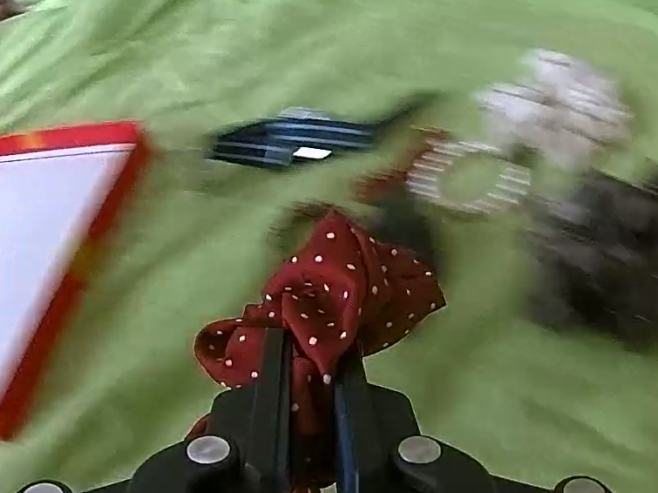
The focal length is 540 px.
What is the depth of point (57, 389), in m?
0.282
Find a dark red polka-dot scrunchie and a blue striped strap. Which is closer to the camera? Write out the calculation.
Dark red polka-dot scrunchie: pixel (336, 292), depth ≈ 11.9 cm
Blue striped strap: pixel (295, 141), depth ≈ 36.7 cm
Compare the depths: 11.9 < 36.7
Closer: dark red polka-dot scrunchie
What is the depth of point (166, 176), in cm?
39.4
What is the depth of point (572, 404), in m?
0.202
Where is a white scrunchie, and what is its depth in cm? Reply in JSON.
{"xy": [559, 105], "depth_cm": 29.4}
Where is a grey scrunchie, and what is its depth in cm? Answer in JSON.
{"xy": [615, 266], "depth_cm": 19.1}
